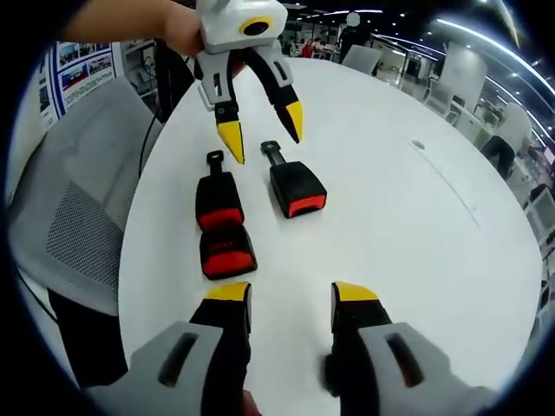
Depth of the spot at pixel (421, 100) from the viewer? 237.4 cm
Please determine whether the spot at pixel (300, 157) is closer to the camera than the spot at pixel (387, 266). no
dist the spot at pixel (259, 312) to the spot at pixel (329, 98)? 53.7 cm
